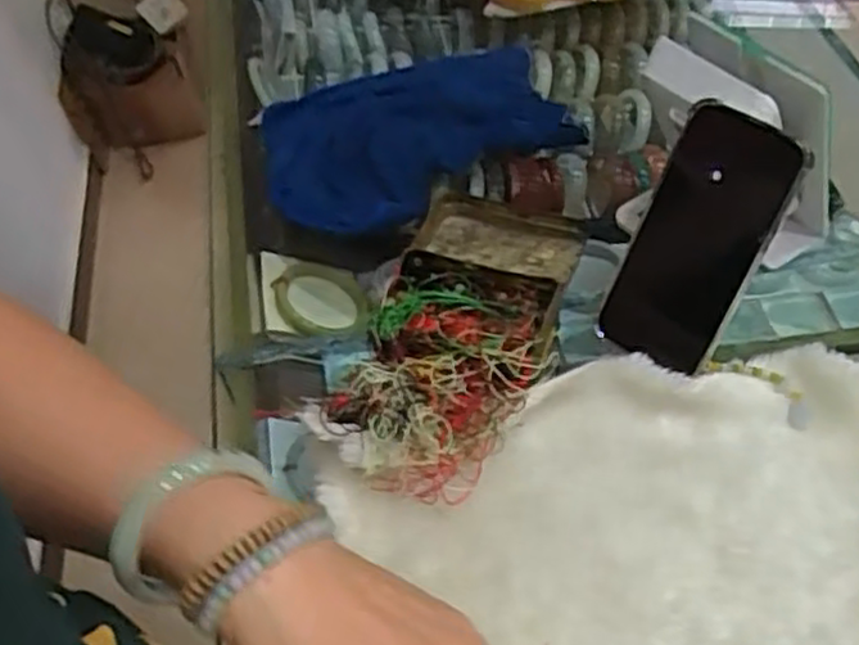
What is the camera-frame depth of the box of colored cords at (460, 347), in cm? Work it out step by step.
Edge pixels: (545, 219), (376, 486)
Physical size parallel to the image plane ≈ 19.8 cm
Apparent size = √((545 − 376)² + (486 − 219)²) = 316 px
Focal length ≈ 880 px
Distance = focal length × physical size / apparent size = 880 × 19.8 / 316 = 55.1 cm
